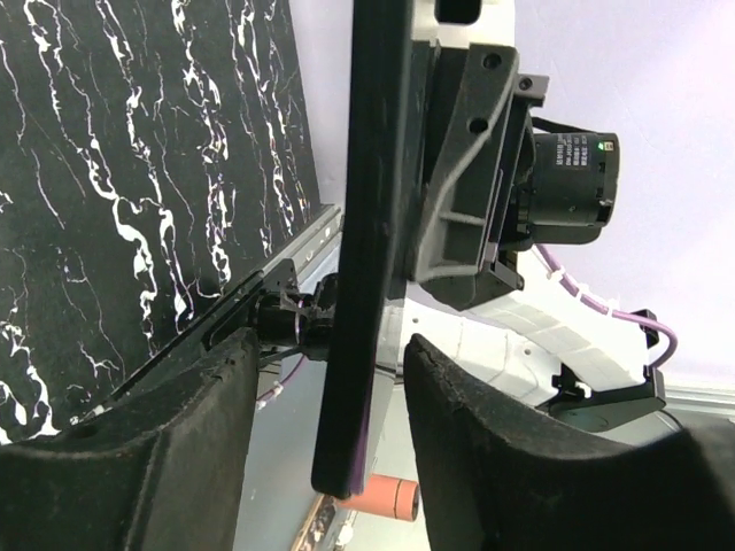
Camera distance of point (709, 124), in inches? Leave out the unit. 23.7
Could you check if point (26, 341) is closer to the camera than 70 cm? yes
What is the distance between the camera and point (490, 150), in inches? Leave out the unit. 8.5
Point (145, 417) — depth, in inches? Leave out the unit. 3.1
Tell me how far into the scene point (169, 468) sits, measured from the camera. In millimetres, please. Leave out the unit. 70
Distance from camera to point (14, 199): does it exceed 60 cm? no
